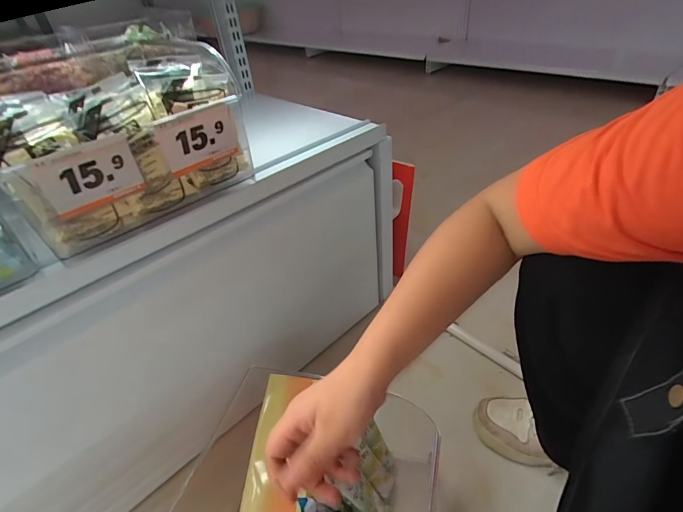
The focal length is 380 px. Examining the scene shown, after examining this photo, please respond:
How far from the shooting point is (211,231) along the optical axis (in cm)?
46.5

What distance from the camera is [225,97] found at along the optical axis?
1.376 ft

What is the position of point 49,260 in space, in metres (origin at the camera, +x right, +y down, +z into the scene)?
(-0.288, 0.004, 0.372)

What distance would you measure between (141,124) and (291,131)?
411 mm

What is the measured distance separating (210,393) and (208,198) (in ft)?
1.025

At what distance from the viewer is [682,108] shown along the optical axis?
0.204 metres

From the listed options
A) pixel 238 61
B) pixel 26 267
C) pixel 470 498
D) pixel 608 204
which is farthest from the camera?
pixel 238 61

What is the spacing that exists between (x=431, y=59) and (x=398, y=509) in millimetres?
1884

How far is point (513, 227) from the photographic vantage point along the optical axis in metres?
0.334

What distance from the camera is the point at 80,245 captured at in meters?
0.378

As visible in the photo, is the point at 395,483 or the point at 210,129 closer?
the point at 210,129

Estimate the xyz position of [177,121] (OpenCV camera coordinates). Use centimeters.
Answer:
(-16.6, -13.6, 38.1)

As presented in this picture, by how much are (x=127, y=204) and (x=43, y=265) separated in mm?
97

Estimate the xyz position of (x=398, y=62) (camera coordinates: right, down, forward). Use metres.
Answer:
(0.323, -1.103, 2.153)

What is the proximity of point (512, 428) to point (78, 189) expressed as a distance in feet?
2.023

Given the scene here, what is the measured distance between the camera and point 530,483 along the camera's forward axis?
0.547 metres

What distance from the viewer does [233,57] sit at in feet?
2.758

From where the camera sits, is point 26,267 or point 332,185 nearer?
point 26,267

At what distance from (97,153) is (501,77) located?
1671 millimetres

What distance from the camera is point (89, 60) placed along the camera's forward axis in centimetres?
82.4

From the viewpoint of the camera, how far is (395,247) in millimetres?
801

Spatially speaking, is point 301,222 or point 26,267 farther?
point 301,222

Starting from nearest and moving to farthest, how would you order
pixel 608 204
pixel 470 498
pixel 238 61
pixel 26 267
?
pixel 608 204, pixel 26 267, pixel 470 498, pixel 238 61
